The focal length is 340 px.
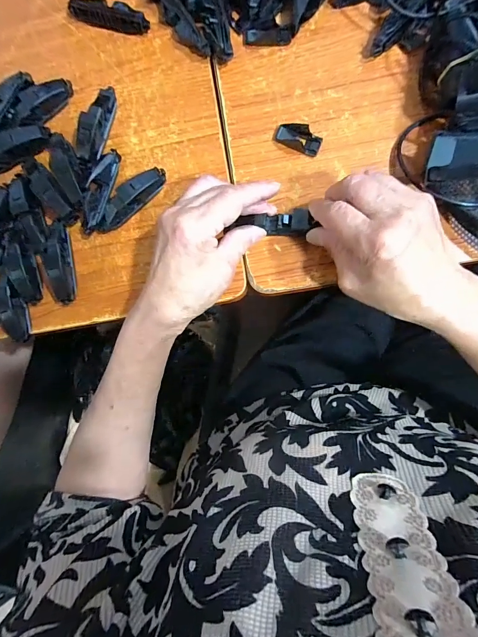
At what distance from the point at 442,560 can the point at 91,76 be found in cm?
47.4

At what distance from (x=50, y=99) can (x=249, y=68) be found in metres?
0.196

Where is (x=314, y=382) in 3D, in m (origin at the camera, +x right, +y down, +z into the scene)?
(0.085, 0.072, 0.382)

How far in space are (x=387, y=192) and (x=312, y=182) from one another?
94mm

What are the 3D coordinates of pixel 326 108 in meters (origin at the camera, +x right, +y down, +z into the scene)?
(0.081, -0.196, 0.314)

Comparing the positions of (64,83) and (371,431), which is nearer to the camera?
(371,431)

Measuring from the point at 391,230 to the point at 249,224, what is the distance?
0.389 feet

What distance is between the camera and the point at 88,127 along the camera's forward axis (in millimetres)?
315

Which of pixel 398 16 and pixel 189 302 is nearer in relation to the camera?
pixel 189 302

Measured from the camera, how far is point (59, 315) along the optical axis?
0.331m

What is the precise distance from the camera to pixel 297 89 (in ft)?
1.039

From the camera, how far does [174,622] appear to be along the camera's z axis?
0.552 feet

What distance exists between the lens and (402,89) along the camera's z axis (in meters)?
0.306

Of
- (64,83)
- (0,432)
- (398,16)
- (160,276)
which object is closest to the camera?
(160,276)

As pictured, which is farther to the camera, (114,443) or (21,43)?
(21,43)

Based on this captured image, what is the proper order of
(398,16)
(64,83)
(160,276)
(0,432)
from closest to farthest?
(160,276), (398,16), (64,83), (0,432)

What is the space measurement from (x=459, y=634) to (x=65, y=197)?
1.304 feet

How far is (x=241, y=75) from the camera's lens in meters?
0.320

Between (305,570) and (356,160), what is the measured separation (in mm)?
316

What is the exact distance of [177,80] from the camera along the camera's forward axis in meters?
0.330

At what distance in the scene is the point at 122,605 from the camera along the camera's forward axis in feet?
0.620

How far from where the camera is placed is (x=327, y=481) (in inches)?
8.82

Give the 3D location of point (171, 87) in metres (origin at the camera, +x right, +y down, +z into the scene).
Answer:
(-0.066, -0.226, 0.330)
